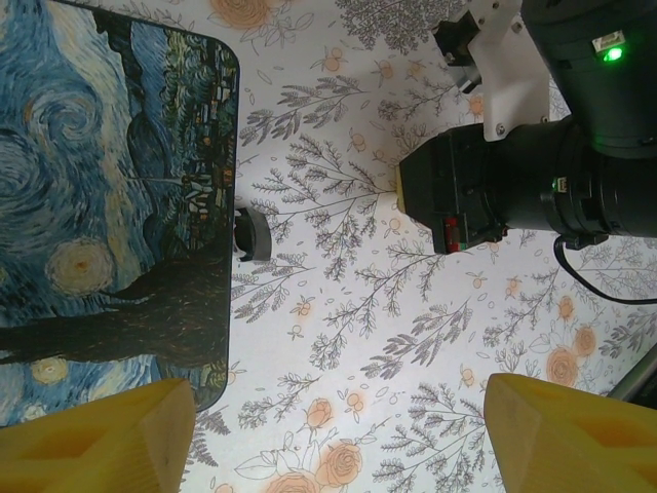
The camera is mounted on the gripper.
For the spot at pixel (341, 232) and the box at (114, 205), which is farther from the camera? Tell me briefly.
Looks like the spot at pixel (341, 232).

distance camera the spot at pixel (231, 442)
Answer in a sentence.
The spot at pixel (231, 442) sits about 24.2 centimetres away.

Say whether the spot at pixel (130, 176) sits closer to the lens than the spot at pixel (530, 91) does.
Yes.

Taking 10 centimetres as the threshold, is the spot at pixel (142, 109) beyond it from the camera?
Yes.

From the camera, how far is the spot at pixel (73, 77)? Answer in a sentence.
It's roughly 16.5 centimetres from the lens.

